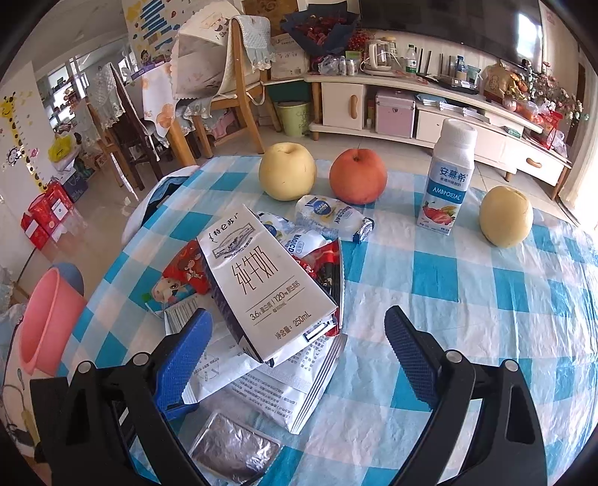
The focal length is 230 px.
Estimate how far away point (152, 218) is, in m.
0.34
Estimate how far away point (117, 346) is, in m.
0.20
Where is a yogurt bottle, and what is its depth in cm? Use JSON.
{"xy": [451, 168], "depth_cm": 18.7}
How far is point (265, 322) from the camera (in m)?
0.13
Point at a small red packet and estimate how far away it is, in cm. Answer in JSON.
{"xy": [185, 268], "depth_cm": 20.6}
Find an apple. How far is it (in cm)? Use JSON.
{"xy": [287, 166], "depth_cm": 27.4}
